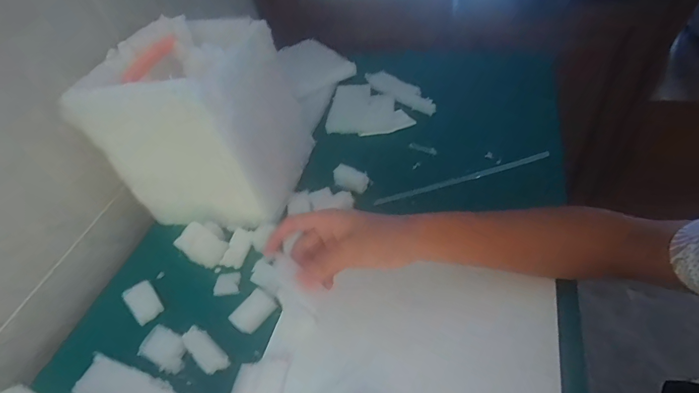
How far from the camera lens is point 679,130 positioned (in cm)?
86.7

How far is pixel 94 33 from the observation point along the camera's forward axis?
552 mm

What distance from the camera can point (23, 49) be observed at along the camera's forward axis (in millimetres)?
458

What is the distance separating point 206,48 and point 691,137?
3.416 feet

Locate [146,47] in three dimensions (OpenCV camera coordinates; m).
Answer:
(-0.266, -0.196, 0.510)

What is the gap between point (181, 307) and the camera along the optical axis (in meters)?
0.497

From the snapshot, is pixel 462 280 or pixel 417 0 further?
pixel 417 0

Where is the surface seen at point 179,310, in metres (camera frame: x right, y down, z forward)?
(-0.216, 0.145, 0.494)

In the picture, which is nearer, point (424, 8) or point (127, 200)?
point (127, 200)

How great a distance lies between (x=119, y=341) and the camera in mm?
468

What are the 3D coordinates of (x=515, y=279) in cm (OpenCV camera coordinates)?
(18.9, 9.4, 44.0)

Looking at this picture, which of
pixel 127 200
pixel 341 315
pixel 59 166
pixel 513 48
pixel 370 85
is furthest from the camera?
pixel 513 48

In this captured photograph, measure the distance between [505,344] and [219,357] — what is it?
316mm

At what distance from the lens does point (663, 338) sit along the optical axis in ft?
3.289

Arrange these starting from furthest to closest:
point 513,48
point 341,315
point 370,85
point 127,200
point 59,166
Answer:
point 513,48
point 370,85
point 127,200
point 59,166
point 341,315

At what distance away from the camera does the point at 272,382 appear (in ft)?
1.328

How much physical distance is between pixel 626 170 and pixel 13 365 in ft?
4.187

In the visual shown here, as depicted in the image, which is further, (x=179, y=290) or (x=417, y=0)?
(x=417, y=0)

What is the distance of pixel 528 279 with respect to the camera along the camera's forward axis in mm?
434

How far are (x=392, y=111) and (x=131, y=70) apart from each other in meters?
0.423

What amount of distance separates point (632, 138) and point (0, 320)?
3.987 ft

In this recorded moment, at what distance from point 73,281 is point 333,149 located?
0.433 m

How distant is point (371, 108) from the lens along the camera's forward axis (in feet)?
2.378
